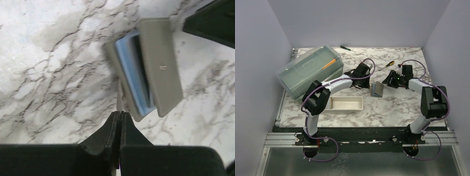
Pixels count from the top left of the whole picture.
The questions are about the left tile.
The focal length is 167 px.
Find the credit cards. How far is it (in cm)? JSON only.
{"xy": [132, 72], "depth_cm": 18.5}
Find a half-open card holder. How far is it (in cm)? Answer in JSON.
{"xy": [159, 69], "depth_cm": 18.1}
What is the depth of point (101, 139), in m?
0.08
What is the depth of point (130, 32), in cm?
19.7
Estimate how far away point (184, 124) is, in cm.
26.4
